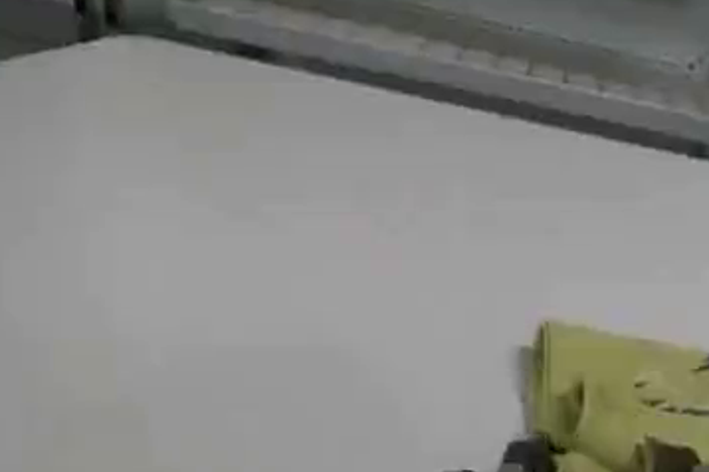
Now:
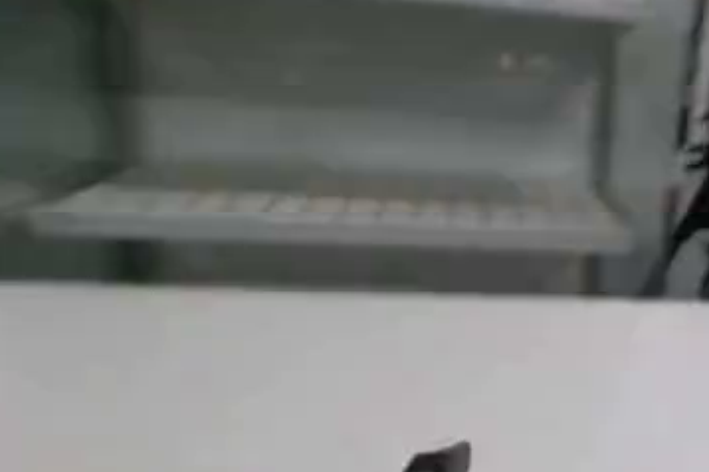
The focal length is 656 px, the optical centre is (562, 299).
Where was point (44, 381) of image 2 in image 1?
[184, 121]
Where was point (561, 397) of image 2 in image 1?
[669, 235]
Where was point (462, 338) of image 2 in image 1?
[575, 168]
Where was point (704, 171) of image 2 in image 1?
out of view
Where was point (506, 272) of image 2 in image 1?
hidden
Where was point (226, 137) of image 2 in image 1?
out of view
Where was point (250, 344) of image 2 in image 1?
[371, 131]
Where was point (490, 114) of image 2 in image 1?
out of view
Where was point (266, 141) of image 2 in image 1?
out of view
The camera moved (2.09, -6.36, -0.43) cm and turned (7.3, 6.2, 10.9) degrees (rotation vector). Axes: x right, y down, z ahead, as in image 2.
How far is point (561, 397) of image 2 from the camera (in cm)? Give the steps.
Same point in image 1: (669, 235)
Lens distortion: small
Without the rotation = (669, 235) rotated by (-7.3, -6.2, -10.9) degrees = (591, 307)
Shift in y = 307 - 397 = -90 px
Pixels from centre = 307 - 299 = 8 px
Depth = (focal length * move down - pixels from centre * move ahead) / shift = (656 * (-6.36) - 8 * (-0.43)) / (-90) = (-4172.16 - (-3.44)) / (-90) = -4168.72 / (-90) = 46.3 cm
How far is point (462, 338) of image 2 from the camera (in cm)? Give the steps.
Same point in image 1: (575, 168)
Lens distortion: small
Without the rotation = (575, 168) rotated by (-7.3, -6.2, -10.9) degrees = (488, 259)
Shift in y = 259 - 338 = -79 px
Pixels from centre = 259 - 299 = -40 px
Depth = (focal length * move down - pixels from centre * move ahead) / shift = (656 * (-6.36) - (-40) * (-0.43)) / (-79) = (-4172.16 - 17.2) / (-79) = -4189.36 / (-79) = 53.0 cm
